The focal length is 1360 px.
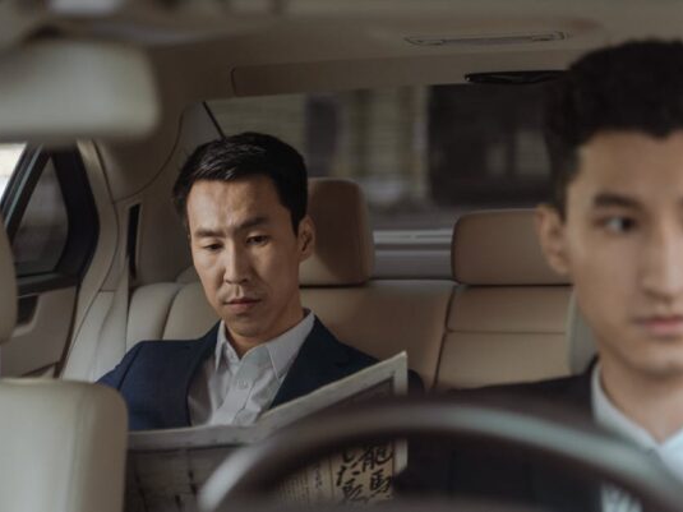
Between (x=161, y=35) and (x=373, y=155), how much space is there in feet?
6.04

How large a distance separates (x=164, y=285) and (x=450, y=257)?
2.34 ft

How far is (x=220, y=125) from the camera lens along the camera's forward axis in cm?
277

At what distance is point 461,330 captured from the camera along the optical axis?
2.34 m

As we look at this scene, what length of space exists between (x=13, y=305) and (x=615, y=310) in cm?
101

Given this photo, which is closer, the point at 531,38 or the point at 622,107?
the point at 622,107

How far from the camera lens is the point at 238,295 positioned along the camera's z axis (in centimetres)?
226

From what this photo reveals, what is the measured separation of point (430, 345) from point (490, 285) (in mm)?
181

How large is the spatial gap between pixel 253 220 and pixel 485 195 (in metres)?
0.55

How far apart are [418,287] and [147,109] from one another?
1.20 metres

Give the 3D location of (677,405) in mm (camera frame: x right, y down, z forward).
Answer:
(328, 146, 1323)

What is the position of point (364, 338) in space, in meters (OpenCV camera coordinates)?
(0.04, 0.15, 2.45)

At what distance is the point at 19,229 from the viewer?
279 cm

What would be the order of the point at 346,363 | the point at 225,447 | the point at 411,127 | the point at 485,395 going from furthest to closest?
the point at 411,127 > the point at 346,363 > the point at 225,447 > the point at 485,395

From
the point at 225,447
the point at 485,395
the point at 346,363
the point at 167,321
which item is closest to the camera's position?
the point at 485,395

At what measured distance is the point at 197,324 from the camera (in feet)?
8.28

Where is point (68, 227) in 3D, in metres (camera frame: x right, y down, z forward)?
(-0.60, -0.06, 2.97)

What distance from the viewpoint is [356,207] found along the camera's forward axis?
95.2 inches

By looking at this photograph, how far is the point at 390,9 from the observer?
4.58ft

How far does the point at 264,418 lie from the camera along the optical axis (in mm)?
1742

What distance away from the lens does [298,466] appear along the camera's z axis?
1.16m

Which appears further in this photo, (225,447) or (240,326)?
(240,326)

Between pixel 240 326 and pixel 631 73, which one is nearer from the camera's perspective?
pixel 631 73
